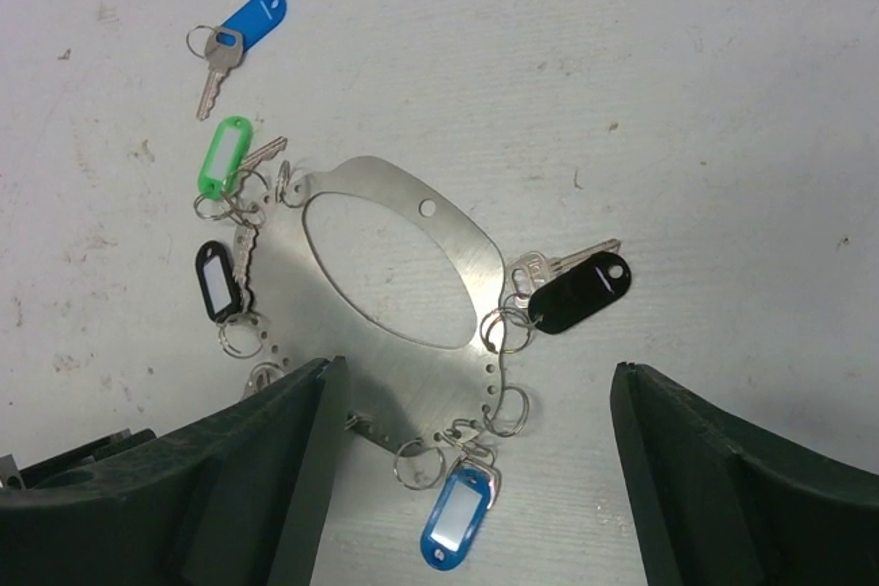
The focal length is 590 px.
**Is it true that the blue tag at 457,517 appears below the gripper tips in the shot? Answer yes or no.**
Yes.

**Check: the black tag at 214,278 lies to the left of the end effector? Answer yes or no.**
Yes.

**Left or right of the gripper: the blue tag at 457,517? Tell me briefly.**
My answer: left.

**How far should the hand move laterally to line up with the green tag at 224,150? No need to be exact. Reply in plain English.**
Roughly 14 cm to the left for the green tag at 224,150.

